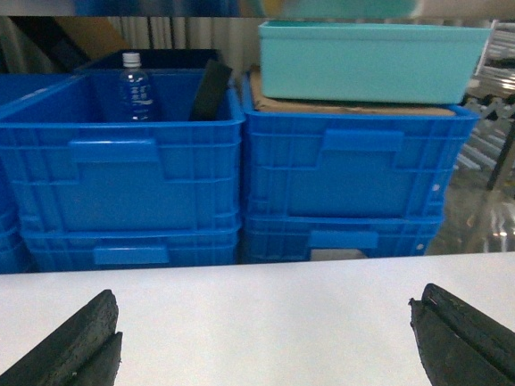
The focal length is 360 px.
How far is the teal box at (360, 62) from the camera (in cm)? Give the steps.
True size ≈ 29.9 cm
Edge pixels: (260, 59), (475, 66)
Apparent size = √((475 − 260)² + (66 − 59)²) = 215 px
Distance from the camera = focal length × true size ÷ apparent size = 360 × 29.9 ÷ 215 = 50.1 cm
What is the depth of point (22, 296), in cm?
46.9
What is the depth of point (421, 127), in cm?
48.1
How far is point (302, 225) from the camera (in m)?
0.55
